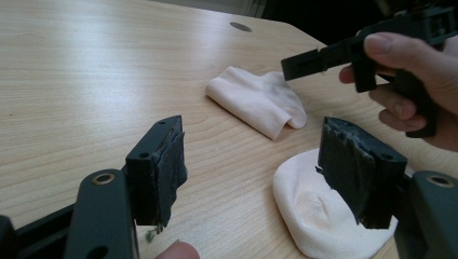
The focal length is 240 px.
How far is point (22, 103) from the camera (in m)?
0.155
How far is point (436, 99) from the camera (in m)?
0.182
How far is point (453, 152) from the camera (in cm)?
31.6
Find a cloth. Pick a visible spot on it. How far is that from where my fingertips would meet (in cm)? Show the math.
Where the fingertips would meet: at (249, 145), depth ≈ 11.4 cm
Cloth: at (258, 97), depth ≈ 23.1 cm
Ahead = object depth - fingertip depth = 23.1 - 11.4 = 11.7 cm
Right of the fingertips ≈ 1.9 cm
Down from the fingertips ≈ -3.9 cm
Total distance = sqrt(ahead^2 + right^2 + down^2) = sqrt(11.7^2 + 1.9^2 + (-3.9)^2) = 12.5 cm
